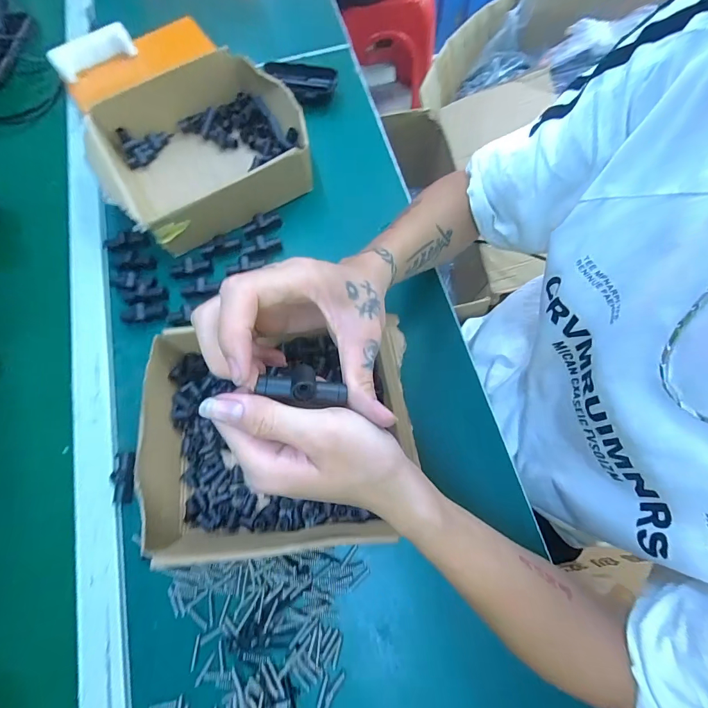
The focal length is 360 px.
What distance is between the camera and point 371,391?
20.2 cm

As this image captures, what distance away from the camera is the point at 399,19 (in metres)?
1.01

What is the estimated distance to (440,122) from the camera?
643 millimetres

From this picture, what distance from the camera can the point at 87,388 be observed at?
0.41m

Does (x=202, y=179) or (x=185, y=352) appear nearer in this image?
(x=185, y=352)

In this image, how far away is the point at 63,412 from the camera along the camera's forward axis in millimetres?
579

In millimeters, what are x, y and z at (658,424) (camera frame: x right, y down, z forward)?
(216, 50, 254)

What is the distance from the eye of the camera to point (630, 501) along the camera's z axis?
0.989 feet

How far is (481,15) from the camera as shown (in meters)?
0.75

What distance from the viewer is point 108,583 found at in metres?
0.34

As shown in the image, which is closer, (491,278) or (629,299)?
(629,299)

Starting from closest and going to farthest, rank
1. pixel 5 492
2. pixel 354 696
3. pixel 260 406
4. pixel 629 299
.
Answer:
pixel 260 406 < pixel 629 299 < pixel 354 696 < pixel 5 492

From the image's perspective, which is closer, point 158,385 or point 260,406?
point 260,406

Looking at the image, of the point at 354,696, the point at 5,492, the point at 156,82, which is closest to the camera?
the point at 354,696

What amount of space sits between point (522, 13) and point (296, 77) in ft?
1.88

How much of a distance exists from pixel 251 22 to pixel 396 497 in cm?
111.7

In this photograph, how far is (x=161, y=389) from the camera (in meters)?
0.37

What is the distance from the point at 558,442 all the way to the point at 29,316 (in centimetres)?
75.4

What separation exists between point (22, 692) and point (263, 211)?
65.4 cm

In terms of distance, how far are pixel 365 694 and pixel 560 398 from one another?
330mm

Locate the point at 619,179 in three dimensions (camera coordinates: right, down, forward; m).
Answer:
(0.184, -0.121, 0.249)

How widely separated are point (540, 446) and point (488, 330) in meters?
0.17

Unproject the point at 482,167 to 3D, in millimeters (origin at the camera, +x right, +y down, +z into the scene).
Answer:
(127, -185, 355)
